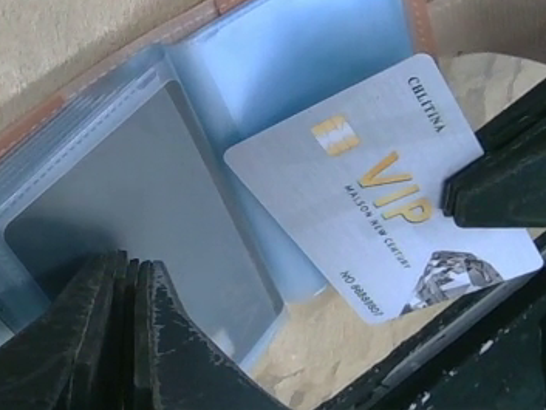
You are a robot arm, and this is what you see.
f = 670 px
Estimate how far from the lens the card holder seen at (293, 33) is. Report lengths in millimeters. roughly 167mm
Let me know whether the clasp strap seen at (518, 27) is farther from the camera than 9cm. yes
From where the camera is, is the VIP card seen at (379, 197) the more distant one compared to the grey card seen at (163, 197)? yes
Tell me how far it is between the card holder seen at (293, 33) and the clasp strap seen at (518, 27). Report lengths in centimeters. roughly 6.9cm
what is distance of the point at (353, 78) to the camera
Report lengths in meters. roughly 0.187m
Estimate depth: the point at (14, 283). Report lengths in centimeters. roughly 13.3cm
